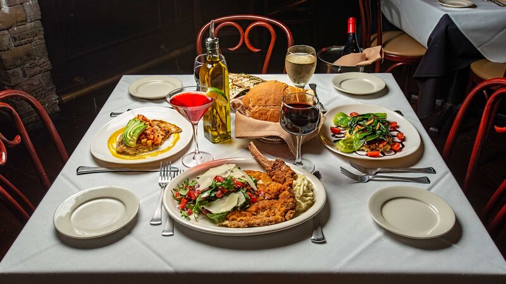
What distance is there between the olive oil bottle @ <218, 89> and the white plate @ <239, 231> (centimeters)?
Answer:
~40.2 cm
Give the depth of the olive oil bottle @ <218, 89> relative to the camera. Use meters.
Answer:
~1.481 m
